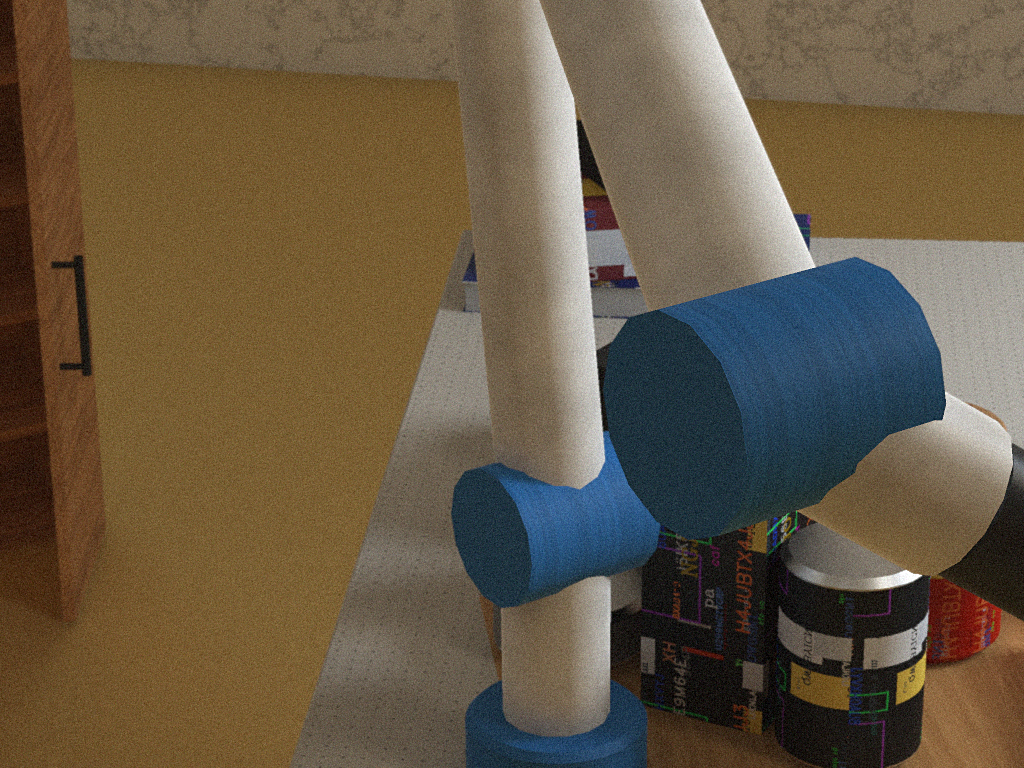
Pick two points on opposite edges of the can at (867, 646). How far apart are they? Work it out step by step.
True span ≈ 7.3 cm
Edge pixels: (777, 644), (925, 648)
Span in pixels = √((925 − 777)² + (648 − 644)²) = 148 px
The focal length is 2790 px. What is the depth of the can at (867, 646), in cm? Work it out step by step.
Depth = focal length × true span / span in pixels = 2790 × 7.3 / 148 = 137.6 cm
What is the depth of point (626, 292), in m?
1.95
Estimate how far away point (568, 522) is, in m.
1.30
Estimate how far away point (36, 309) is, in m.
3.33
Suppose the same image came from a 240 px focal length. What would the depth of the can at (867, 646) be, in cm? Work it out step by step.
Depth = focal length × true span / span in pixels = 240 × 7.3 / 148 = 11.8 cm
